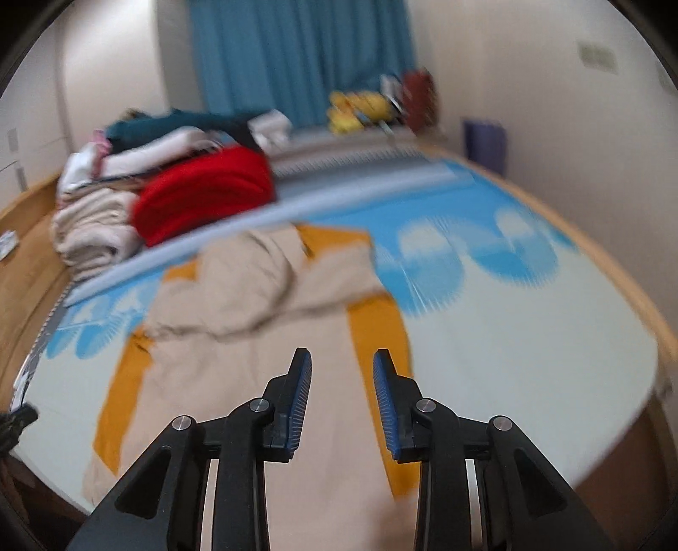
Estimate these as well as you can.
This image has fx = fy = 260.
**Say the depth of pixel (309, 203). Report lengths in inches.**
35

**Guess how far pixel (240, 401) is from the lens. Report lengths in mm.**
349

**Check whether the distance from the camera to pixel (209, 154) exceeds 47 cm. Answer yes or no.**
Yes.

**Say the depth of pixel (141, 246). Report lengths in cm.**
88

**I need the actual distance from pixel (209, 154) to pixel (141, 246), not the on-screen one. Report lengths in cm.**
49

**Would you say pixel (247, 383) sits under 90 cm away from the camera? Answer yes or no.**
Yes.

